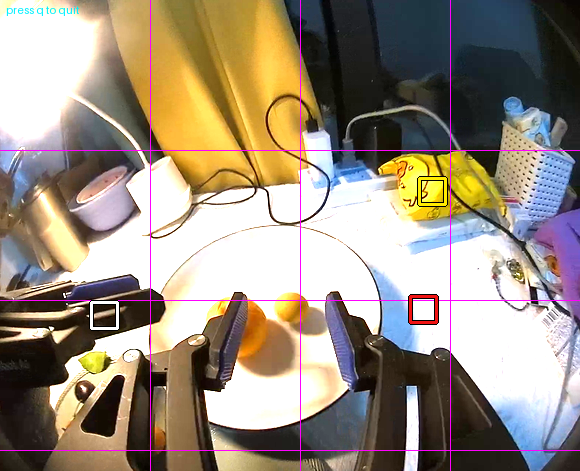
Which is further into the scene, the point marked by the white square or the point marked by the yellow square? the point marked by the yellow square
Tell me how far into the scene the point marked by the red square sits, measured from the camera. 15.3 centimetres
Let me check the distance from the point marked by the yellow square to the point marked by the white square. 24.9 centimetres
